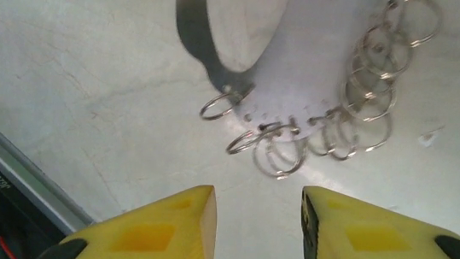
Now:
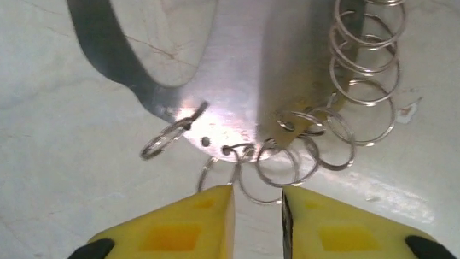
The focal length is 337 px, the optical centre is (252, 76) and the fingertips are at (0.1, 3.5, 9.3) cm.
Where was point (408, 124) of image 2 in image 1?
[428, 147]
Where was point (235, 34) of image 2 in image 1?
[289, 43]
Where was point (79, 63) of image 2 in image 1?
[179, 67]
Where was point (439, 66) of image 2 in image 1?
[458, 103]
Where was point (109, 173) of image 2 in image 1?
[188, 154]
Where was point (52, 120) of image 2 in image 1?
[152, 108]
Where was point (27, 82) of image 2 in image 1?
[140, 77]
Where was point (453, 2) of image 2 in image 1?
out of view
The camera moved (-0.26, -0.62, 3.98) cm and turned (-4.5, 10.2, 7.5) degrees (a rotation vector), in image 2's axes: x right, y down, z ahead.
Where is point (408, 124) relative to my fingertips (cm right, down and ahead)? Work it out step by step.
Same point in image 1: (428, 147)
Lens distortion: small
With the camera's turn undone = (428, 147) rotated by (4.5, -10.2, -7.5) degrees = (361, 98)
Parallax in x = 361 - 408 = -47 px
Pixels from centre = 361 - 252 = 109 px
Depth = (focal length · move right - pixels from centre · move ahead) / parallax = (337 · (-0.26) - 109 · 3.98) / (-47) = (-87.62 - 433.82) / (-47) = -521.44 / (-47) = 11.1 cm
Right of the camera = (x - centre x) · depth / focal length = (408 - 252) · 11.1 / 337 = 5.1 cm
Down from the camera = (y - centre y) · depth / focal length = (124 - 76) · 11.1 / 337 = 1.6 cm
From the fingertips = (right, down, depth) - fingertips = (5.1, 1.6, 11.1) - (0.1, 3.5, 9.3) = (5.0, -1.9, 1.8) cm
Would closing now pinch that exact spot? no
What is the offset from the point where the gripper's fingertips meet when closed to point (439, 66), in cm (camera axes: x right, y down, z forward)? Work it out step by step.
Same point in image 1: (458, 103)
Lens distortion: small
With the camera's turn undone = (458, 103) rotated by (4.5, -10.2, -7.5) degrees = (383, 54)
Parallax in x = 383 - 439 = -56 px
Pixels from centre = 383 - 252 = 131 px
Depth = (focal length · move right - pixels from centre · move ahead) / parallax = (337 · (-0.26) - 131 · 3.98) / (-56) = (-87.62 - 521.38) / (-56) = -609 / (-56) = 10.9 cm
Right of the camera = (x - centre x) · depth / focal length = (439 - 252) · 10.9 / 337 = 6.0 cm
Down from the camera = (y - centre y) · depth / focal length = (66 - 76) · 10.9 / 337 = -0.3 cm
From the fingertips = (right, down, depth) - fingertips = (6.0, -0.3, 10.9) - (0.1, 3.5, 9.3) = (5.9, -3.8, 1.6) cm
Would closing now pinch that exact spot? no
